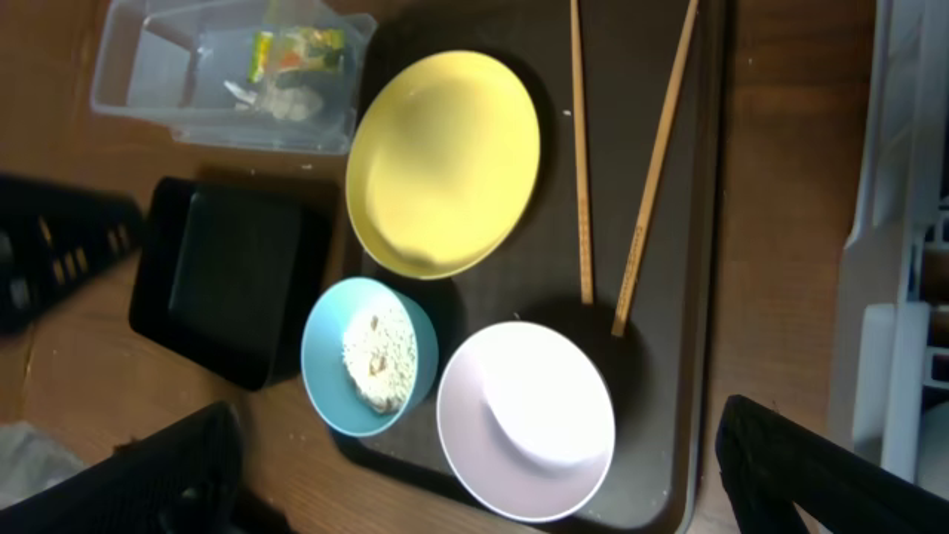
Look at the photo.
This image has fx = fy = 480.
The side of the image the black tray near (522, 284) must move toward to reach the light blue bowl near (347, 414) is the left.
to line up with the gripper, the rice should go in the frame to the right.
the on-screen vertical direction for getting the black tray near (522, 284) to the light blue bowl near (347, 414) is down
